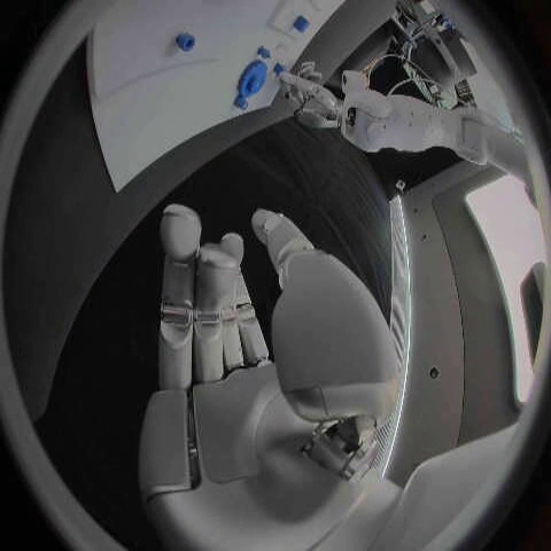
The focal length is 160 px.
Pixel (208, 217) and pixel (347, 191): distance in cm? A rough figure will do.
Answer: Approx. 128 centimeters
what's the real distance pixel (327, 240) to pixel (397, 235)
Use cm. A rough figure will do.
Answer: Approx. 175 centimeters
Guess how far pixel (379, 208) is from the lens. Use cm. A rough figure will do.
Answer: Approx. 180 centimeters
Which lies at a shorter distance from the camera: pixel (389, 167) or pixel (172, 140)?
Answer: Pixel (172, 140)
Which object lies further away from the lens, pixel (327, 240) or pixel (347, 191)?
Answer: Pixel (347, 191)
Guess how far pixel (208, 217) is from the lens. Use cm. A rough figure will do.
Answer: Approx. 55 centimeters
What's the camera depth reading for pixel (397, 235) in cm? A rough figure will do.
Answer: Approx. 181 centimeters
